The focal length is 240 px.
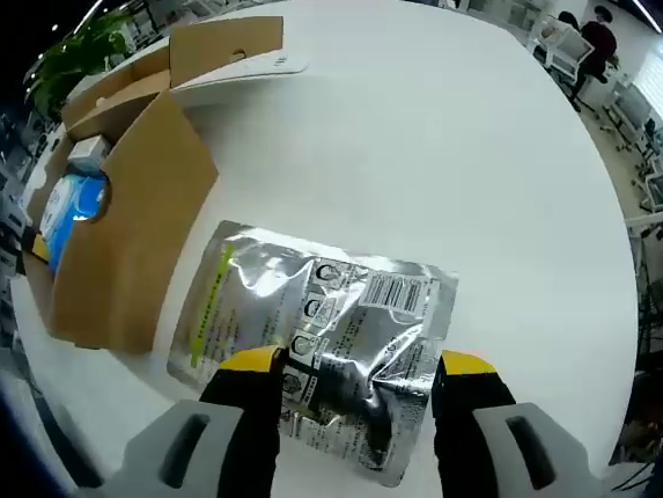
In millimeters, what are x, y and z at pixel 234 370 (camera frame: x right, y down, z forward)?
(-39, 48, 83)

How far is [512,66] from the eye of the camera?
0.221 metres

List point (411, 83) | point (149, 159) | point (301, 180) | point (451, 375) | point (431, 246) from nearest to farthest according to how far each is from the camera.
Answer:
point (451, 375) → point (149, 159) → point (431, 246) → point (301, 180) → point (411, 83)

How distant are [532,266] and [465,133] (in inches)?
5.11

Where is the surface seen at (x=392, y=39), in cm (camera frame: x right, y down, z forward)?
(9.1, -33.3, 27.3)

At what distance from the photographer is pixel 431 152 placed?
6.91 inches

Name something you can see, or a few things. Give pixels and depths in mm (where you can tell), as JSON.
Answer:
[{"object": "silver foil pouch", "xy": [314, 349]}, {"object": "shoe box", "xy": [134, 233]}, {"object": "counter", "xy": [458, 146], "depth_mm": 174}]

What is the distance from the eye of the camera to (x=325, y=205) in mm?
171

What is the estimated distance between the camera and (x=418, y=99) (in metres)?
0.203

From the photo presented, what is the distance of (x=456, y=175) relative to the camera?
0.163m

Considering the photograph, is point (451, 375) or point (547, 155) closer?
point (451, 375)

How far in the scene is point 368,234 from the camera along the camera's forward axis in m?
0.157

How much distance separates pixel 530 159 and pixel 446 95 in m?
0.111

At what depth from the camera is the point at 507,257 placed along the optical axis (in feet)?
0.434

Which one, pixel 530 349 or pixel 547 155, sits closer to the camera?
pixel 530 349

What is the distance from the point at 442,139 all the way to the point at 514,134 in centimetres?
8.5

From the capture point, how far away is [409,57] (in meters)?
0.241

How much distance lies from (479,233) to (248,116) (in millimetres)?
256
